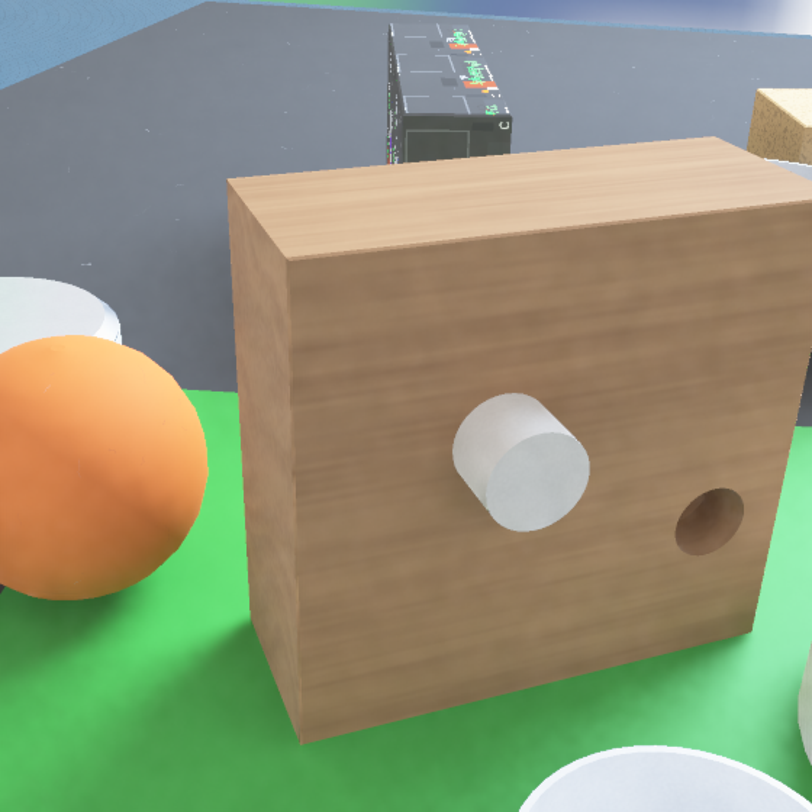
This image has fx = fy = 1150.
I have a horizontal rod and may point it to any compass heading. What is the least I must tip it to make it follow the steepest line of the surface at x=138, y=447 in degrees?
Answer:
62
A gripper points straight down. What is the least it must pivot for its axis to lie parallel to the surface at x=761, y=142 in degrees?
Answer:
0
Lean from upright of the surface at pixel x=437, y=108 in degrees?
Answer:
89
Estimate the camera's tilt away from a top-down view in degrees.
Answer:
62
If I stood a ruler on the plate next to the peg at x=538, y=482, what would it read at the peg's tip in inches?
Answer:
0.7
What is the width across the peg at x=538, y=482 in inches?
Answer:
0.9
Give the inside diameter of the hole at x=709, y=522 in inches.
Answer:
0.7
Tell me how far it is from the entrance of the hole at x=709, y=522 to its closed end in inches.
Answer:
0.6
